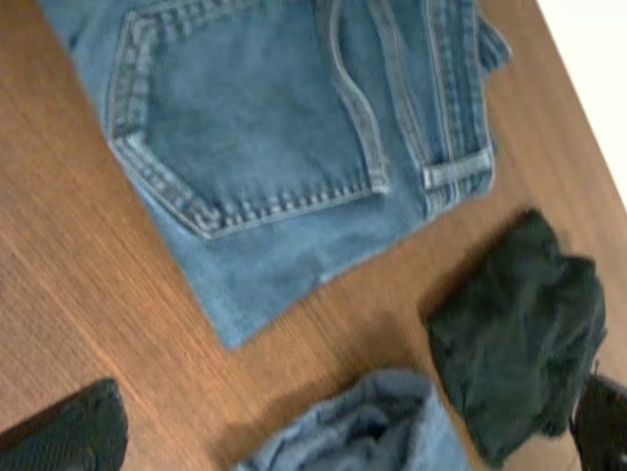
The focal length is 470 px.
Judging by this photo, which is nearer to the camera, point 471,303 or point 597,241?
point 471,303

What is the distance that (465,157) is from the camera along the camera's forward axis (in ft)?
1.104

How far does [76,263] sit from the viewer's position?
9.83 inches

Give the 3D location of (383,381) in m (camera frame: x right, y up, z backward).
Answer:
(0.049, -0.101, -0.320)

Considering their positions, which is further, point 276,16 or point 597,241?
point 597,241

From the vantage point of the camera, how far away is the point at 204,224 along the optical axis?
0.254 meters

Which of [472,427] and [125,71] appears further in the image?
[472,427]

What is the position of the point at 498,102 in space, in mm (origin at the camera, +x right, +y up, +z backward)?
(176, 126, -429)

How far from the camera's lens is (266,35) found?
0.905ft

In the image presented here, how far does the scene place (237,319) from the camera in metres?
0.262

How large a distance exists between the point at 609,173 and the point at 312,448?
46.4cm

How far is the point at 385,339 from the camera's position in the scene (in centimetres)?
33.7

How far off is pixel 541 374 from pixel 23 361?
1.177ft

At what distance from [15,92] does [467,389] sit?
0.346 m

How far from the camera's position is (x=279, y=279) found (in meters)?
0.277

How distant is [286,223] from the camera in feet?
0.915

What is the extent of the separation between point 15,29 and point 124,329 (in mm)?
162

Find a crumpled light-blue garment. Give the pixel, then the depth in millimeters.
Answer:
(353, 444), 284 millimeters
